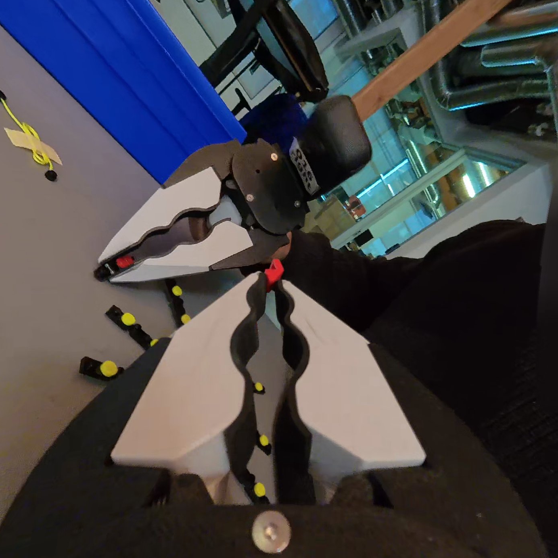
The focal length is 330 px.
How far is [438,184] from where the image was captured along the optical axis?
448.1 cm

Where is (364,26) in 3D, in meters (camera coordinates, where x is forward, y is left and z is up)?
(5.365, -1.291, 3.765)

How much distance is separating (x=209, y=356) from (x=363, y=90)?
3.006m

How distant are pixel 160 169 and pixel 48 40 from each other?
135 millimetres

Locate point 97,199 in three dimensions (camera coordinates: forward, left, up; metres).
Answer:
(0.269, 0.146, 0.062)

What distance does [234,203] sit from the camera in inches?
10.41

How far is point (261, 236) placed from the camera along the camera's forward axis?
0.257 meters

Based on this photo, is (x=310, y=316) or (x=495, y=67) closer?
(x=310, y=316)

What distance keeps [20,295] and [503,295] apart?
1.084ft

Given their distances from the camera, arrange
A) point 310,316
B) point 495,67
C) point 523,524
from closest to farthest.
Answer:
1. point 523,524
2. point 310,316
3. point 495,67

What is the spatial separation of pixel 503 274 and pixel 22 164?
376mm

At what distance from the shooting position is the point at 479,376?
0.231m

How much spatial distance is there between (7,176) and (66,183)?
1.83 inches

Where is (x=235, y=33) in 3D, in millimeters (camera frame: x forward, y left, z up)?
(1399, 175, 959)

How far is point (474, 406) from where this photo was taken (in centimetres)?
21.8

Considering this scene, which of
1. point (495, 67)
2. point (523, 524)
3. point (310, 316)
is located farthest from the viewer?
point (495, 67)

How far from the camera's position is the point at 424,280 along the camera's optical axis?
353 mm

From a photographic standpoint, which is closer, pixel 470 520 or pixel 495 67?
pixel 470 520

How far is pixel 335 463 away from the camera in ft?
0.211

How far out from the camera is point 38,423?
129 millimetres

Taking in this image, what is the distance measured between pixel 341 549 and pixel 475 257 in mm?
339

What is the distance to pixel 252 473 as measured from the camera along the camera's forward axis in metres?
0.217

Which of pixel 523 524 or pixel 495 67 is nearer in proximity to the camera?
pixel 523 524
